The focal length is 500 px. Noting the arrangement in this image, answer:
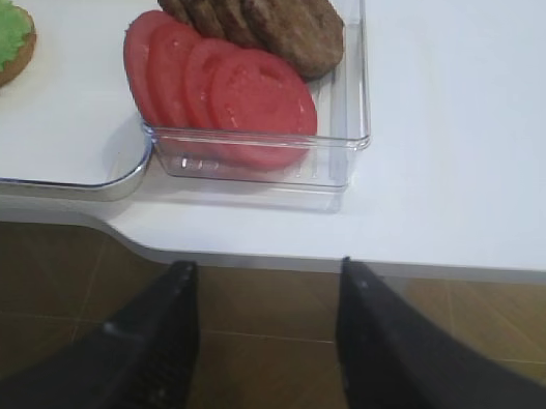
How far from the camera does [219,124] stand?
30.2 centimetres

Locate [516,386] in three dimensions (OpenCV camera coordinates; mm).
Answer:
(32, 24, 67)

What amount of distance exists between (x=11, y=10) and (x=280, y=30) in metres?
0.22

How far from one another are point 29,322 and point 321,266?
41.88 inches

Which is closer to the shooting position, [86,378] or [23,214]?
[86,378]

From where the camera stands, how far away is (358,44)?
1.356 ft

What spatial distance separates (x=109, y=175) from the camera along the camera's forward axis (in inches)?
13.05

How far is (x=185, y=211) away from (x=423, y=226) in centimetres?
14.9

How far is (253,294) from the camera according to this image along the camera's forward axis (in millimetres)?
1216

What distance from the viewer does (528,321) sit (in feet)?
3.80

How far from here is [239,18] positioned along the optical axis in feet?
1.12

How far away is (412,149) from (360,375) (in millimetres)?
273

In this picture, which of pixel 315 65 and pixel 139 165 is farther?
pixel 315 65

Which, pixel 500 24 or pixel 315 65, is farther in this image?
pixel 500 24

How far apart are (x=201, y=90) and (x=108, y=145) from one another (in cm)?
8.4

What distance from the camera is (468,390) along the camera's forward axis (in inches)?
2.56

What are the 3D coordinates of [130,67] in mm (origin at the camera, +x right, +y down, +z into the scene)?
(-81, -77, 285)

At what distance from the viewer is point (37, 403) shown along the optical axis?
5.9 cm

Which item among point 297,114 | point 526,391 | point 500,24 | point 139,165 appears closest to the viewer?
point 526,391

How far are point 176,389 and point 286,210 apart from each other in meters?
0.22

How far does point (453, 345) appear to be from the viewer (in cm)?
8.1

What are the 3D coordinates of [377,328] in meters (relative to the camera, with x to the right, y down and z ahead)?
(0.018, 0.021, 0.087)

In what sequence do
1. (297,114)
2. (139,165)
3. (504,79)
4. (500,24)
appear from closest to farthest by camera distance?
1. (139,165)
2. (297,114)
3. (504,79)
4. (500,24)
